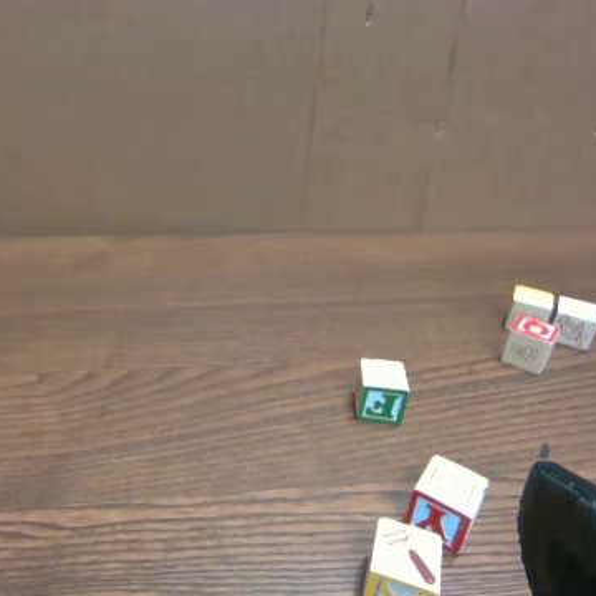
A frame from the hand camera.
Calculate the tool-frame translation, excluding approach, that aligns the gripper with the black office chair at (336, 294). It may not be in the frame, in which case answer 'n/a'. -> n/a
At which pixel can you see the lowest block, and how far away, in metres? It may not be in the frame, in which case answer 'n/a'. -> (404, 565), 0.234 metres
